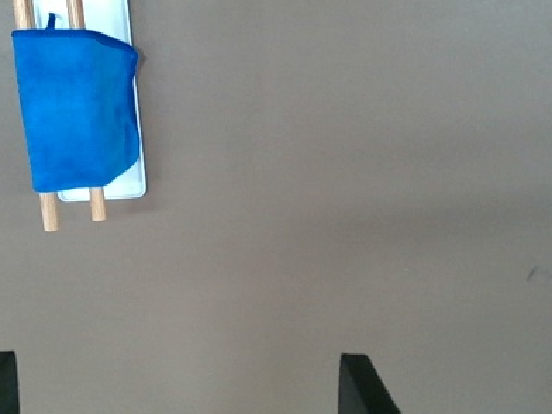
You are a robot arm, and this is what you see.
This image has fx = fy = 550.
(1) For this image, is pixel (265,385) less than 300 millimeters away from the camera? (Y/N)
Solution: N
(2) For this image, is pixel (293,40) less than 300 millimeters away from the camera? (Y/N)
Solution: N
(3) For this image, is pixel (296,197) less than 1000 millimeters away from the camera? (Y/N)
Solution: Y
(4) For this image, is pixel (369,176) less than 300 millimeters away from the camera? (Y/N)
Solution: N
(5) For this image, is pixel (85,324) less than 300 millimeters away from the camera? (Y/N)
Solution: N
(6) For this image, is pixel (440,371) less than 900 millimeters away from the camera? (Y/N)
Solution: Y
